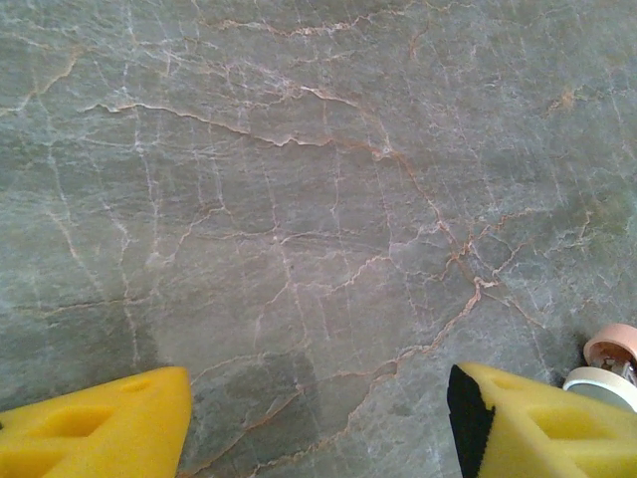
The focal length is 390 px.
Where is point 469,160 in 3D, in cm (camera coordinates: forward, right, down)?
(17.5, 7.0, -3.6)

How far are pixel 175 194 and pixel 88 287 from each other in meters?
0.033

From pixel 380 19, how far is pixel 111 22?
0.108 metres

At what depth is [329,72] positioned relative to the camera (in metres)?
0.147

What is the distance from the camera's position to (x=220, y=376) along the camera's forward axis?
10.4cm

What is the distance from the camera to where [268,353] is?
4.41 inches

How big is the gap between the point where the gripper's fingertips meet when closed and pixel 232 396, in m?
0.027

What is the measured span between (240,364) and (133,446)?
0.131 ft

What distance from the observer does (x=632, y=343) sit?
167 millimetres

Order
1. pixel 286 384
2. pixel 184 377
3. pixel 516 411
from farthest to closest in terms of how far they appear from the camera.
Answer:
pixel 286 384, pixel 184 377, pixel 516 411

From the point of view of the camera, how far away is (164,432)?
8.2 centimetres

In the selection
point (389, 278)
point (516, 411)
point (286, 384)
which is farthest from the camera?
point (389, 278)

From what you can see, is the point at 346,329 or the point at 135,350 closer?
the point at 135,350

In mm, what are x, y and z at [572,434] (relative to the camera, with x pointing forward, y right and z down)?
(69, 46, 35)

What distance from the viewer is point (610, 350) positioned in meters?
0.172

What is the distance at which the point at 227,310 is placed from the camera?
0.109 m

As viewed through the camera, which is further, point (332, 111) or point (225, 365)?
point (332, 111)

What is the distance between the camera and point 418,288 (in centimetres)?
14.5

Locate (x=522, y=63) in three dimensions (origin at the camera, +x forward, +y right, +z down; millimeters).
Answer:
(217, 117, -99)

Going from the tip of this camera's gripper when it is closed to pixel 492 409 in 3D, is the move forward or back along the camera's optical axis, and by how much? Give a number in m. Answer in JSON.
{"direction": "back", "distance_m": 0.024}

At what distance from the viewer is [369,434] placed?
0.122 m

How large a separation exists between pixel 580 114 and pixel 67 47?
26.7cm

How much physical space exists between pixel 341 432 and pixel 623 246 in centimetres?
21.2

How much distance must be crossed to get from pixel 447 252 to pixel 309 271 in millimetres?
63

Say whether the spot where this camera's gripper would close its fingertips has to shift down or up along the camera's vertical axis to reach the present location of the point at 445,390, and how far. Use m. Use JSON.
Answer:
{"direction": "down", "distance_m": 0.020}

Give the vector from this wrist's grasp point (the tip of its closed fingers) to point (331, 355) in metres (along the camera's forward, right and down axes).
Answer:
(0.028, 0.004, 0.001)

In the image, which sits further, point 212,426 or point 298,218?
point 298,218
